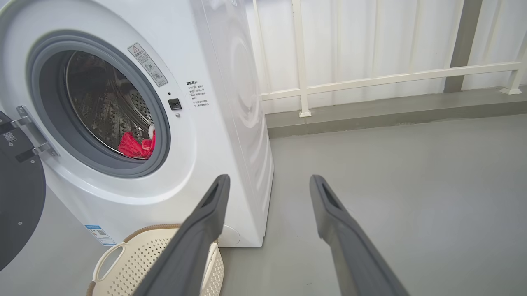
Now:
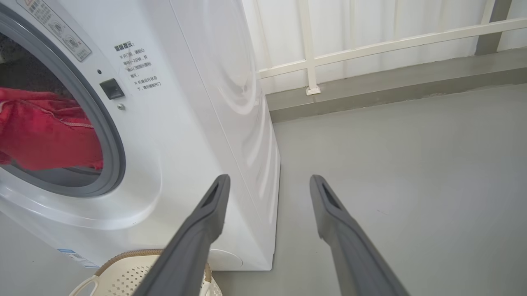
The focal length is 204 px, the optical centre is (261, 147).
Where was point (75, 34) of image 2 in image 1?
[160, 71]
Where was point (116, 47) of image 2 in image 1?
[187, 83]
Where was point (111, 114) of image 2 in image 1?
[169, 119]
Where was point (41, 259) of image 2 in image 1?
[57, 241]
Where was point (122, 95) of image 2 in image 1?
[180, 108]
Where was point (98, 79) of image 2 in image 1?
[167, 98]
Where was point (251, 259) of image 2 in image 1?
[247, 234]
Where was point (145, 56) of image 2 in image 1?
[202, 89]
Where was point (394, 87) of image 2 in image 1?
[372, 116]
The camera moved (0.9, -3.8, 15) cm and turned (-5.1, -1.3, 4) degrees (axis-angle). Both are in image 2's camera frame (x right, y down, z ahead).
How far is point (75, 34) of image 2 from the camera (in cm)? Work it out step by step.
Match in image 1: (160, 71)
Lens distortion: too large to triangulate
Estimated depth ≈ 19.8 cm
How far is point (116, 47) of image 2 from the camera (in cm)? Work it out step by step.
Match in image 1: (187, 83)
Lens distortion: small
Corrected for the turn = (187, 83) rotated by (5.1, 1.3, -4) degrees = (185, 68)
Shift in x = 185 - 116 = 69 px
Pixels from centre = 185 - 261 = -76 px
Depth = (focal length · move right - pixels from centre · move ahead) / shift = (204 · 0.9 - (-76) · 15) / 69 = (183.6 - (-1140)) / 69 = 1323.6 / 69 = 19.2 cm
